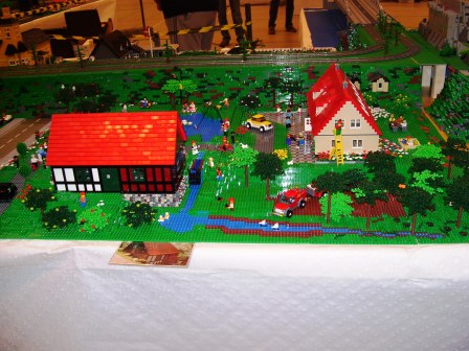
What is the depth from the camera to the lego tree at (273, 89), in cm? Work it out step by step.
Edges: (280, 78), (272, 106)
Actual span across the view: about 12.3 cm
Span in the image = sqrt((280 - 272)^2 + (106 - 78)^2) = 29 px
Focal length: about 490 px
Depth = focal length * actual span / span in the image = 490 * 12.3 / 29 = 207.8 cm
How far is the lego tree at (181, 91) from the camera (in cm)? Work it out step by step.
Edges: (161, 88), (197, 88)
Actual span across the view: about 15.3 cm
Span in the image = 197 - 161 = 36 px
Depth = focal length * actual span / span in the image = 490 * 15.3 / 36 = 208.2 cm
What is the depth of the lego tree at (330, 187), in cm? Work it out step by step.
Edges: (316, 177), (329, 222)
Actual span across the view: about 11.3 cm
Span in the image = sqrt((329 - 316)^2 + (222 - 177)^2) = 47 px
Depth = focal length * actual span / span in the image = 490 * 11.3 / 47 = 117.8 cm
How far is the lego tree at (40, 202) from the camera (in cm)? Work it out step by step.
Edges: (21, 199), (56, 199)
Actual span across the view: about 8.9 cm
Span in the image = 56 - 21 = 35 px
Depth = focal length * actual span / span in the image = 490 * 8.9 / 35 = 124.6 cm
